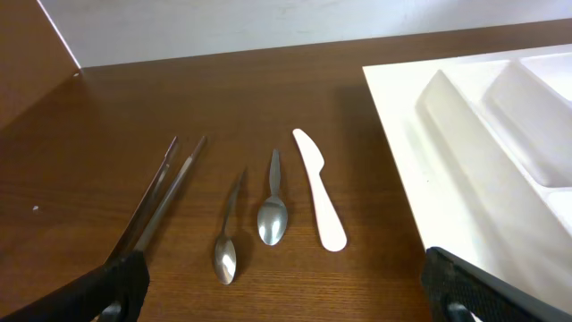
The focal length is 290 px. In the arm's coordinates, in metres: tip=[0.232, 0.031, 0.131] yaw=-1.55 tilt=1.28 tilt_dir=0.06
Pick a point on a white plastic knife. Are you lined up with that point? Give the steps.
White plastic knife: at (319, 193)
Spot straight below the gripper: below the picture
Gap right in the picture: about 0.016 m
Gap up in the picture: about 0.149 m
Picture right, in the arm's axes = (cos(yaw), sin(yaw)) = (cos(-1.55), sin(-1.55)) = (0.021, -1.000)
Picture up, in the arm's axes = (-sin(yaw), cos(yaw)) = (1.000, 0.021)
Move = gap right * picture right + gap up * picture up = 0.016 * (0.021, -1.000) + 0.149 * (1.000, 0.021) = (0.149, -0.013) m
New position = tip + move = (0.232, 0.031) + (0.149, -0.013) = (0.381, 0.018) m
Length of the move = sqrt(0.149^2 + (-0.013)^2) = 0.150 m
Lined up (within 0.02 m)? 0.150 >= 0.02, so no
